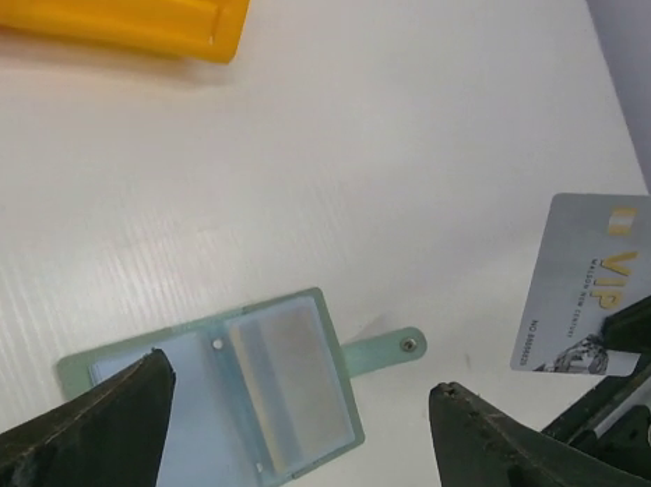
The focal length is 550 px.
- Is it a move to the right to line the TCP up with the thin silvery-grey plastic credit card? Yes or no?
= yes
